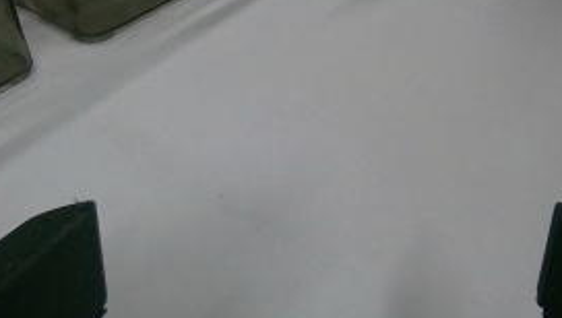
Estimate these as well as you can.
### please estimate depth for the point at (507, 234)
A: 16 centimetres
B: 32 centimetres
A: 16 centimetres

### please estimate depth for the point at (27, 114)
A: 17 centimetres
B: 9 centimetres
A: 17 centimetres

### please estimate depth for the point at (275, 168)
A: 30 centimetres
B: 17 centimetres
B: 17 centimetres

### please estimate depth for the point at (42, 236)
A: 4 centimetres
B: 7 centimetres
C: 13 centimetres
B: 7 centimetres

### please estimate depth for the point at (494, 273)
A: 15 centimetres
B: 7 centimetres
A: 15 centimetres

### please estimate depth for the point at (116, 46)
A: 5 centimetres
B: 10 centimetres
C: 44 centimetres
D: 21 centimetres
D: 21 centimetres

